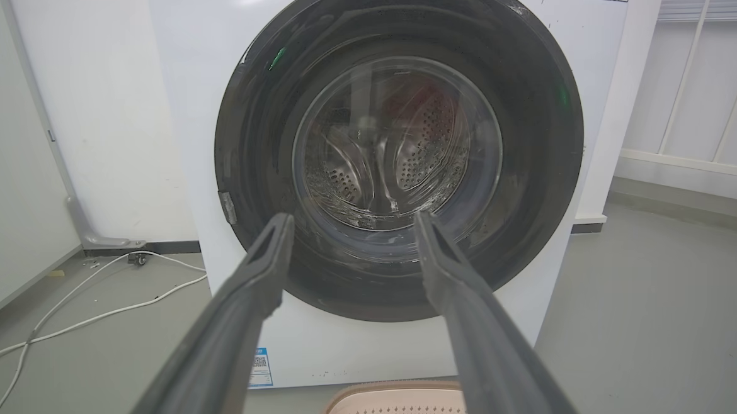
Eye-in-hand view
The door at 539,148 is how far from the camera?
0.422 m.
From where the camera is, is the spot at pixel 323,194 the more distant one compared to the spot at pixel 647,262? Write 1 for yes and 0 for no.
0
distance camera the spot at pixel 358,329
0.572 m.
